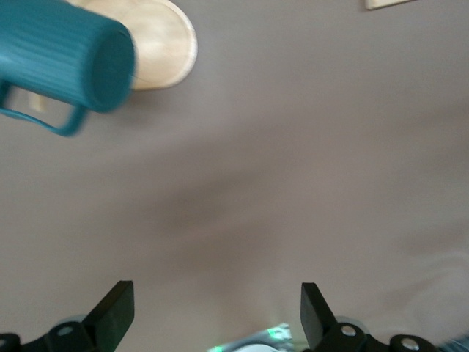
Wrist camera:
What's the fingertip-to-target distance if the target is the cup? [centimeters] 21.5
